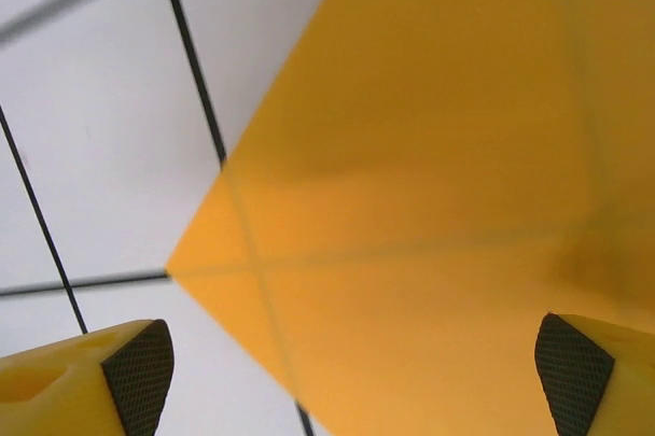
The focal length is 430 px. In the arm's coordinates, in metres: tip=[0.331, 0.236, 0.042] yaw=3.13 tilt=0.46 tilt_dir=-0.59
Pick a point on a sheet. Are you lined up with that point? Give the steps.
Sheet: pixel (431, 179)
Where the gripper would land: (395, 280)
Offset right in the picture ≈ 0.010 m
Offset up in the picture ≈ 0.030 m
Picture right, in the arm's axes = (cos(yaw), sin(yaw)) = (cos(3.13), sin(3.13)) = (-1.000, 0.012)
Picture up, in the arm's axes = (-sin(yaw), cos(yaw)) = (-0.012, -1.000)
Move = offset right · picture right + offset up · picture up = 0.010 · (-1.000, 0.012) + 0.030 · (-0.012, -1.000) = (-0.010, -0.030) m
New position = tip + move = (0.331, 0.236) + (-0.010, -0.030) = (0.321, 0.206) m
Distance to move = √((-0.010)² + (-0.030)²) = 0.032 m
Lined up (within 0.02 m)? 0.032 ≥ 0.02, so no
